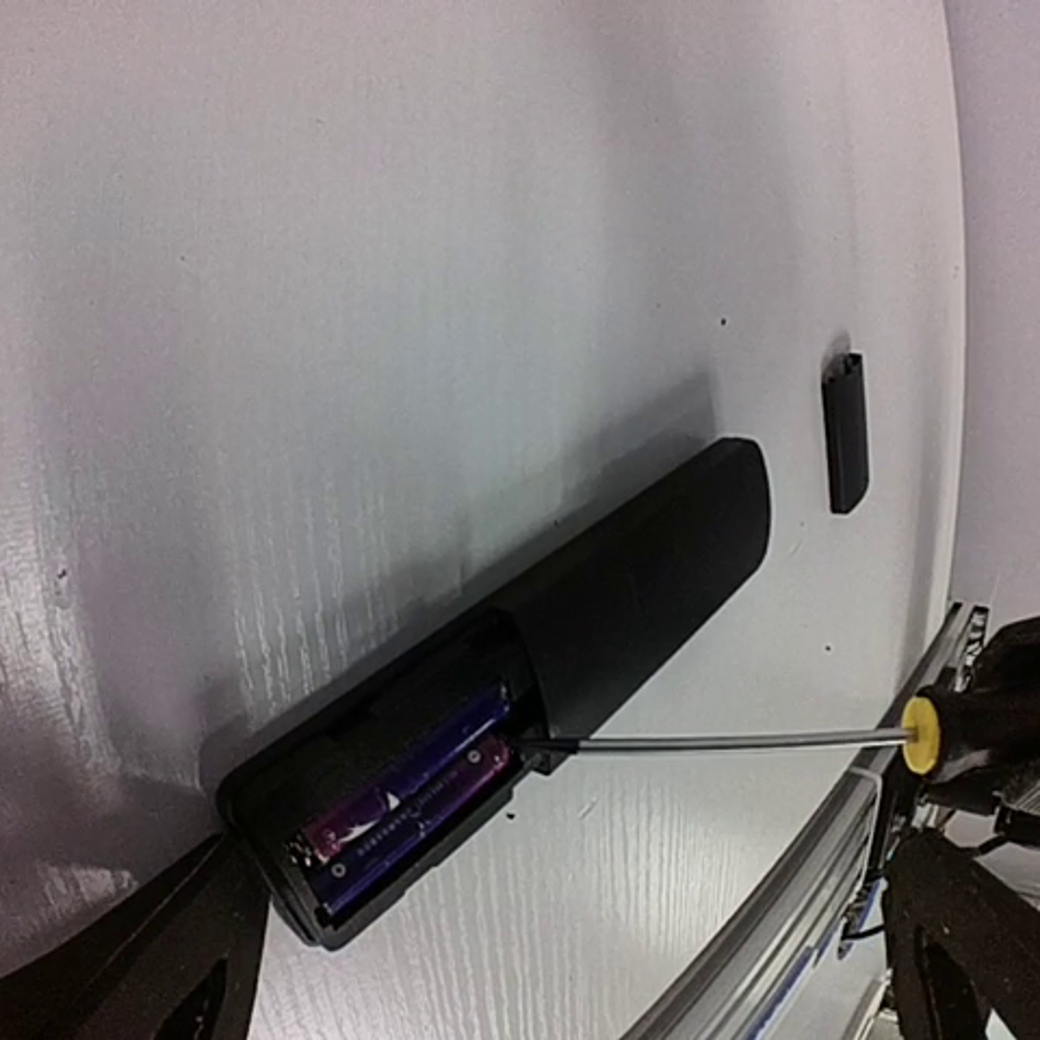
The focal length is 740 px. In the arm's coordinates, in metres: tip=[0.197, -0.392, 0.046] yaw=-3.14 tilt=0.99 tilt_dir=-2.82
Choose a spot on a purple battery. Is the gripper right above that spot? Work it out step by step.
Purple battery: pixel (339, 882)
Where the gripper would land: (426, 821)
Error right in the image ≈ -0.018 m
Error up in the image ≈ -0.004 m
Image right, in the arm's axes = (cos(yaw), sin(yaw)) = (cos(-3.14), sin(-3.14)) = (-1.000, -0.002)
Image up, in the arm's axes = (-sin(yaw), cos(yaw)) = (0.002, -1.000)
Move = error right × image right + error up × image up = -0.018 × (-1.000, -0.002) + (-0.004) × (0.002, -1.000) = (0.018, 0.004) m
Target = tip + move = (0.197, -0.392) + (0.018, 0.004) = (0.215, -0.388) m
Distance to move = √(0.018² + 0.004²) = 0.018 m
Lined up (within 0.02 m)? 0.018 < 0.02, so yes
